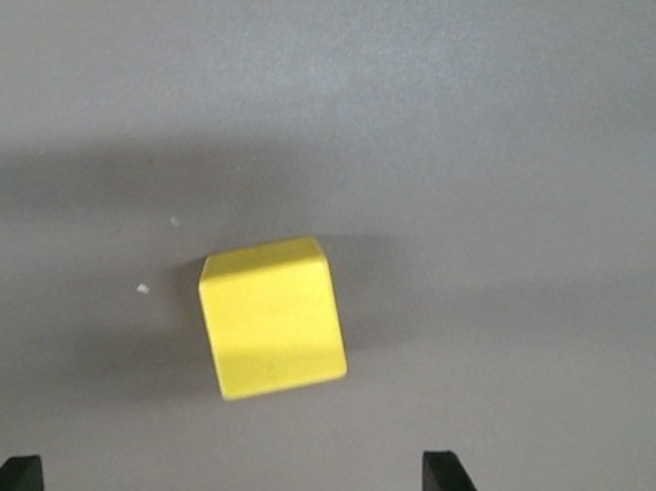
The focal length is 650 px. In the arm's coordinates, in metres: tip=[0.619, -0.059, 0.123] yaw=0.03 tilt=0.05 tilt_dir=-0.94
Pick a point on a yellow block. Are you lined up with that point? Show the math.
Yellow block: pixel (266, 296)
Going straight down, the gripper lands at: (240, 350)
Gap right in the picture ≈ 0.011 m
Gap up in the picture ≈ 0.022 m
Picture right, in the arm's axes = (cos(yaw), sin(yaw)) = (cos(0.03), sin(0.03)) = (1.000, 0.030)
Picture up, in the arm's axes = (-sin(yaw), cos(yaw)) = (-0.030, 1.000)
Move = gap right * picture right + gap up * picture up = 0.011 * (1.000, 0.030) + 0.022 * (-0.030, 1.000) = (0.010, 0.022) m
New position = tip + move = (0.619, -0.059) + (0.010, 0.022) = (0.629, -0.037) m
Distance to move = sqrt(0.010^2 + 0.022^2) = 0.024 m
Lined up (within 0.02 m)? 0.024 >= 0.02, so no
